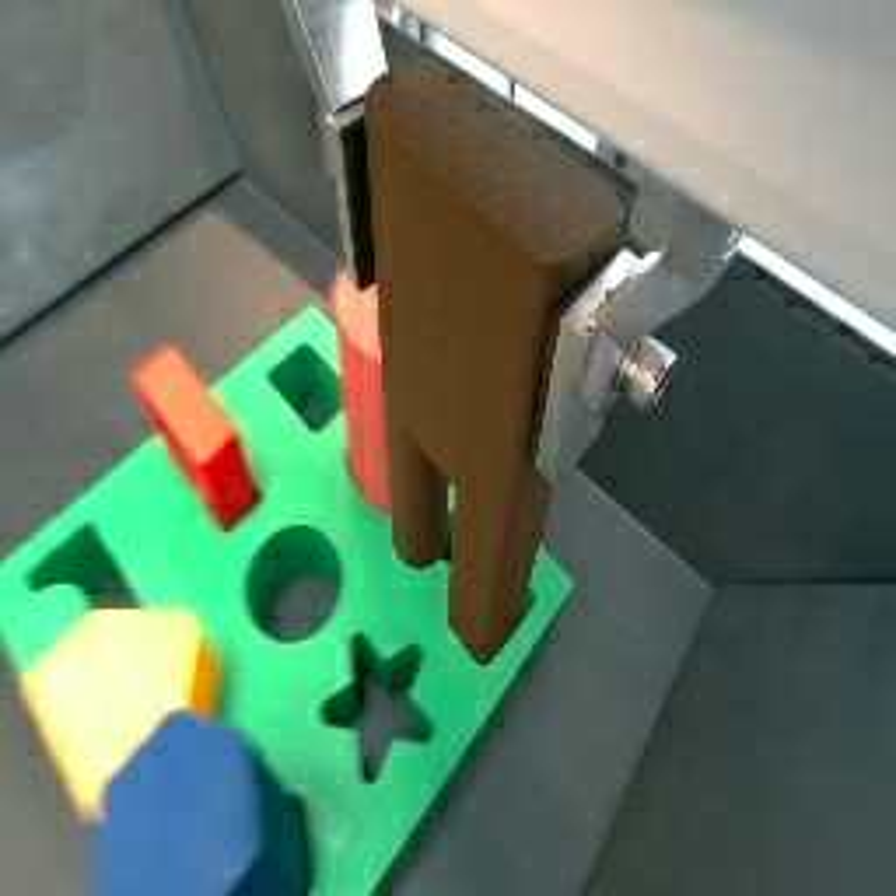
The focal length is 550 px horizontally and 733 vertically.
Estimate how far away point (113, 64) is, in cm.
45.7
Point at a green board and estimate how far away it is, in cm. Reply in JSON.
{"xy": [145, 523], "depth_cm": 30.9}
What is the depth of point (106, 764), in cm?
20.8
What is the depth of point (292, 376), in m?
0.383
